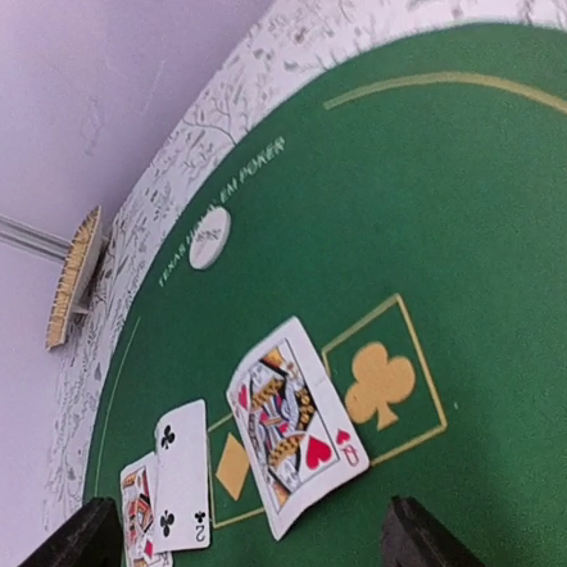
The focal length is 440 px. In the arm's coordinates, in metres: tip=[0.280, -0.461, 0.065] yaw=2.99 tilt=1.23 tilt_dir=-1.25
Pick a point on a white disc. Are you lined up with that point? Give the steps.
White disc: pixel (209, 239)
Where the gripper would land if lowered straight down: (399, 518)
Offset right in the image ≈ -0.119 m
Offset up in the image ≈ 0.190 m
Image right, in the arm's axes = (cos(yaw), sin(yaw)) = (cos(2.99), sin(2.99)) = (-0.989, 0.151)
Image up, in the arm's axes = (-sin(yaw), cos(yaw)) = (-0.151, -0.989)
Move = offset right * image right + offset up * image up = -0.119 * (-0.989, 0.151) + 0.190 * (-0.151, -0.989) = (0.089, -0.206) m
Goal = tip + move = (0.280, -0.461) + (0.089, -0.206) = (0.369, -0.667) m
Distance to move = sqrt(0.089^2 + (-0.206)^2) = 0.224 m
Lined up (within 0.02 m)? 0.224 >= 0.02, so no
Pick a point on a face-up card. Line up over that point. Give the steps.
Face-up card: pixel (146, 562)
Where the gripper would land if lowered straight down: (399, 518)
Offset right in the image ≈ -0.174 m
Offset up in the image ≈ -0.020 m
Image right, in the arm's axes = (cos(yaw), sin(yaw)) = (cos(2.99), sin(2.99)) = (-0.989, 0.151)
Image up, in the arm's axes = (-sin(yaw), cos(yaw)) = (-0.151, -0.989)
Move = offset right * image right + offset up * image up = -0.174 * (-0.989, 0.151) + (-0.020) * (-0.151, -0.989) = (0.175, -0.006) m
Goal = tip + move = (0.280, -0.461) + (0.175, -0.006) = (0.455, -0.467) m
Distance to move = sqrt(0.175^2 + (-0.006)^2) = 0.175 m
Lined up to begin with (within 0.02 m)? 0.175 >= 0.02, so no
